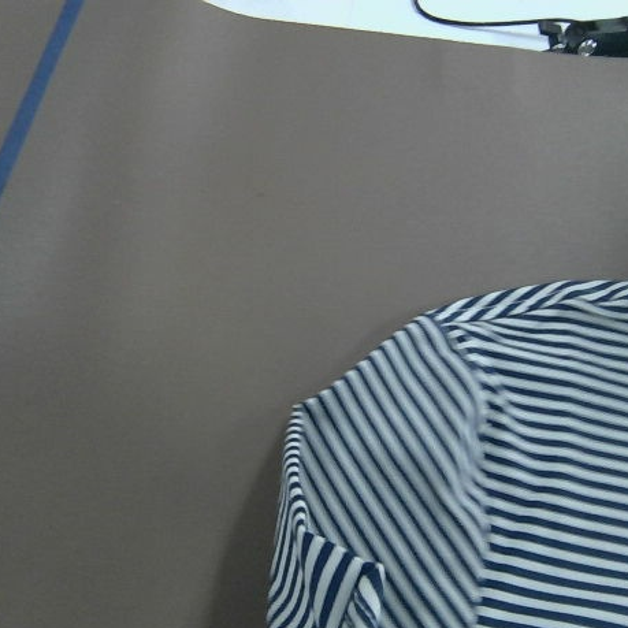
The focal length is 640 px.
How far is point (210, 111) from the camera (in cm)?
31.7
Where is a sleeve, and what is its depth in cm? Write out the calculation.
Pixel: (383, 527)
Opposite edges: (282, 481), (481, 494)
Size in pixels = sqrt((481 - 282)^2 + (494 - 481)^2) = 199 px
Real size ≈ 7.3 cm
Distance = focal length * real size / size in pixels = 640 * 7.3 / 199 = 23.5 cm
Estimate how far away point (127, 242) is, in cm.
28.1
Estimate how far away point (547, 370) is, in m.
0.259
